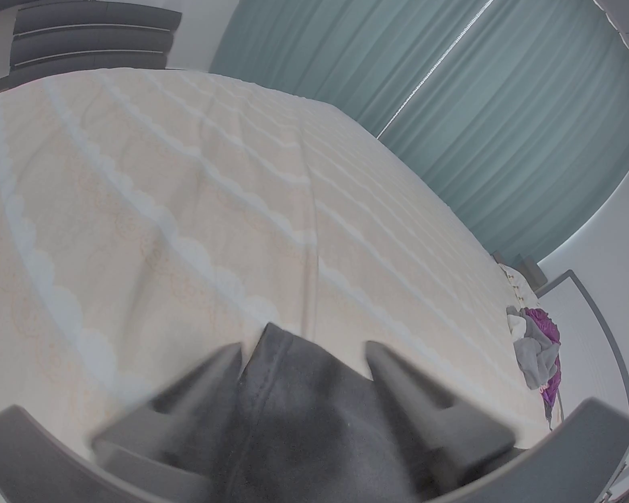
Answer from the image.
[INFO] nearer of the surface at (464, 165) and the surface at (459, 334): surface at (459, 334)
[INFO] closest between the surface at (327, 62) and the surface at (288, 176): surface at (288, 176)
[INFO] which nearer the surface at (276, 133) or the surface at (251, 159): surface at (251, 159)
